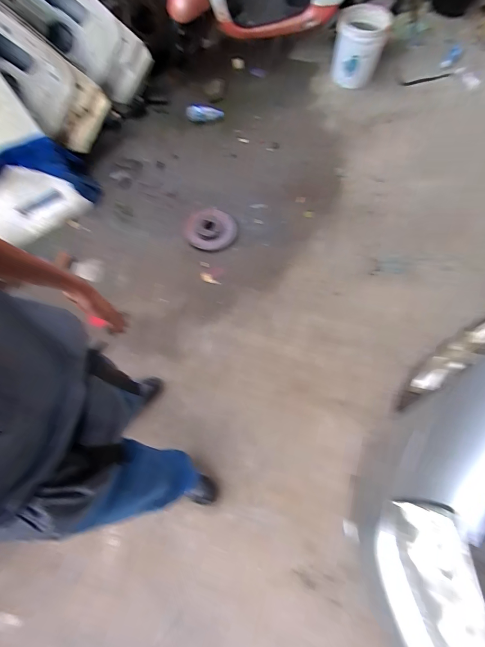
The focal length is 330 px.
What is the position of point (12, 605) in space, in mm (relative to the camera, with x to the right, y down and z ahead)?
(-841, 1035, 1211)

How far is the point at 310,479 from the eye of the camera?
52.89 inches

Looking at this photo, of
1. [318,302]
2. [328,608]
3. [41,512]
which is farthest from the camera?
[318,302]

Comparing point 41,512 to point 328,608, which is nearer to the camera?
point 41,512

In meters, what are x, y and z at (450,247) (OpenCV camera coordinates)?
(1.079, -0.395, 1.716)

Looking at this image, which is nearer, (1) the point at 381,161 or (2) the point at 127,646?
(2) the point at 127,646

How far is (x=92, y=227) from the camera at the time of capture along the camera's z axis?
1.729m

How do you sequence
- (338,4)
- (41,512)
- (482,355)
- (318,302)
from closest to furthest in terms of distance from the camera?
(41,512)
(482,355)
(318,302)
(338,4)

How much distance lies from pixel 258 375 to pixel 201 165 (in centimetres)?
126.1

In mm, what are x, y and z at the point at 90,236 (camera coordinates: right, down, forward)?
(-793, -454, 1721)

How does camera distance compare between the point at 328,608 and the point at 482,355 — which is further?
the point at 328,608

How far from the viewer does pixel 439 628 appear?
0.803 meters

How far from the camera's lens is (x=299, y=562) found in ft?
4.015

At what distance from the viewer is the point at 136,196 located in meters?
1.824

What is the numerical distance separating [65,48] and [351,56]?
1636 mm

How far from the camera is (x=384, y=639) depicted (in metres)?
1.139

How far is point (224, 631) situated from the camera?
3.696ft

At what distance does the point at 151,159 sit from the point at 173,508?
1.832 metres

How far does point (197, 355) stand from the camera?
59.82 inches

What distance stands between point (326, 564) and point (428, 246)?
154.2 centimetres

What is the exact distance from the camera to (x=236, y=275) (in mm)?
1641

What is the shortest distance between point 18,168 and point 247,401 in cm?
156.1

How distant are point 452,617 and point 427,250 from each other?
1.501 meters
